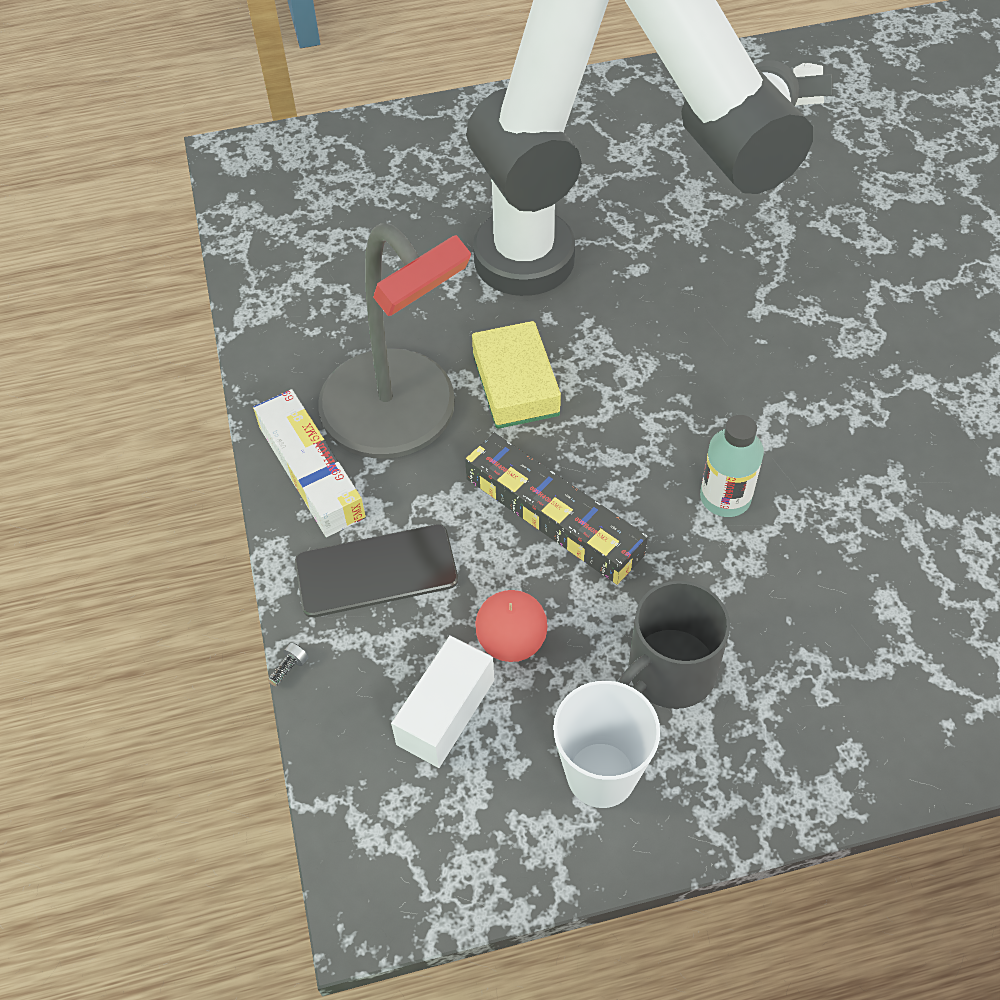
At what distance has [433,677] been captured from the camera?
3.593 feet

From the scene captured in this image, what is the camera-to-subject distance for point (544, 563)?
122.0 cm

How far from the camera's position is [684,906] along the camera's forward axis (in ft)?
6.031

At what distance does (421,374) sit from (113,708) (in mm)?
1032

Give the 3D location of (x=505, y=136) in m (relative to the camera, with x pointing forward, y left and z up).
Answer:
(1.279, -0.006, 0.385)

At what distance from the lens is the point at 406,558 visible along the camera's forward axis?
121.7cm

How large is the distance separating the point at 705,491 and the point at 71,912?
124.5cm

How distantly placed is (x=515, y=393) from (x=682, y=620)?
0.314m

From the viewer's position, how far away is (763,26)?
10.105 feet

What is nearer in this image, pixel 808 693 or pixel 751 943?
pixel 808 693

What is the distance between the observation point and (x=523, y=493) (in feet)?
4.013

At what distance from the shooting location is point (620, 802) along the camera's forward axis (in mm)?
1074

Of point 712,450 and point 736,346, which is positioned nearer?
point 712,450

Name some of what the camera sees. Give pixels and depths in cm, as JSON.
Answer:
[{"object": "mug", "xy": [680, 636], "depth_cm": 116.5}, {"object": "bottle", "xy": [732, 468], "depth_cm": 117.9}]

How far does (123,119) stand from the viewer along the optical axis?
9.619ft

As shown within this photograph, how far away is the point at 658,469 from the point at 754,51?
0.740m

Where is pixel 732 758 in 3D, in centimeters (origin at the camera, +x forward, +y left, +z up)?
(109.7, -21.1, -23.5)

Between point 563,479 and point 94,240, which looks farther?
point 94,240
